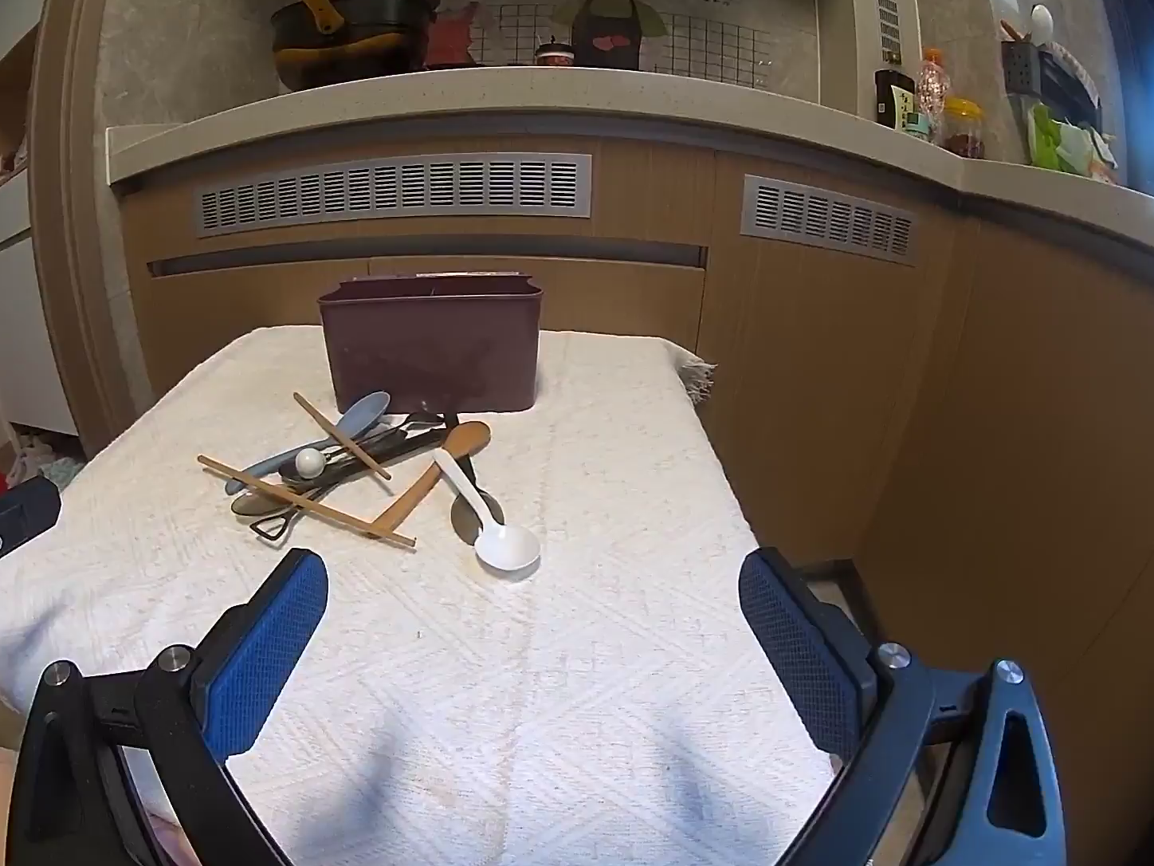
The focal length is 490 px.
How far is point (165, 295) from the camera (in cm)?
64.8
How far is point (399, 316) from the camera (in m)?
0.381
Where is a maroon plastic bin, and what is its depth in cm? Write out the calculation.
Position in the image: (449, 343)
Edges: (326, 343), (537, 343)
Size in pixels = 537 - 326 = 211 px
Physical size ≈ 18.0 cm
Depth = focal length · physical size / size in pixels = 490 · 18.0 / 211 = 41.8 cm
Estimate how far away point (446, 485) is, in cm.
33.3
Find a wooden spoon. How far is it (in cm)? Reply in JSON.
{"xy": [471, 436], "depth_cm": 37.6}
